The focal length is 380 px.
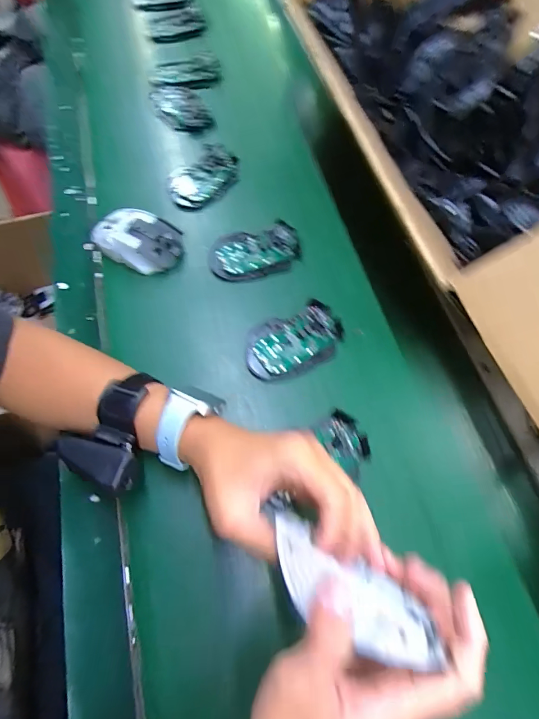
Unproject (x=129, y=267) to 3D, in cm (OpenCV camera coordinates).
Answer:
(-17.1, -11.3, 46.3)

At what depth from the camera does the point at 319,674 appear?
0.197 meters

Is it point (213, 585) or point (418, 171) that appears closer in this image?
point (213, 585)

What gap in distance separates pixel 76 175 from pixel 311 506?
0.537m

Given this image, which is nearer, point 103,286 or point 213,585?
point 213,585

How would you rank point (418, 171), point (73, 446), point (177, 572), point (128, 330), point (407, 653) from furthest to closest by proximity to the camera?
point (128, 330)
point (418, 171)
point (177, 572)
point (73, 446)
point (407, 653)

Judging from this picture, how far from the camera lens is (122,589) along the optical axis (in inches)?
13.38

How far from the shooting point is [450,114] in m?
0.462

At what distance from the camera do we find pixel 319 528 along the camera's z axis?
240 mm

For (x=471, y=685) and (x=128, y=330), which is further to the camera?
(x=128, y=330)

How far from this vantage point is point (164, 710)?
0.980 ft

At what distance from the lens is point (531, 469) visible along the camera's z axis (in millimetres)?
398

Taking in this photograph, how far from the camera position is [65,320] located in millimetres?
435

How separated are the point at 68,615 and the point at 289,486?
24.4cm

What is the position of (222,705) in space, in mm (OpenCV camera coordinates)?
(-38, 279, 305)

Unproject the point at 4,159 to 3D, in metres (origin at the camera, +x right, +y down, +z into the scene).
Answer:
(-0.678, -0.511, 0.965)

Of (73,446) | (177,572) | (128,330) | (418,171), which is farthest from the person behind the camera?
(128,330)

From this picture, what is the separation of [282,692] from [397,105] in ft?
1.924

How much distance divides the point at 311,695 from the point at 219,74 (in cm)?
81.1

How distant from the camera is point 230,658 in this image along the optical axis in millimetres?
326

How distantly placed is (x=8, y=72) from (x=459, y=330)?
106.5cm

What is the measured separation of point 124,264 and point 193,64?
0.420 m

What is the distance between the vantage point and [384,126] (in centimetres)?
44.8
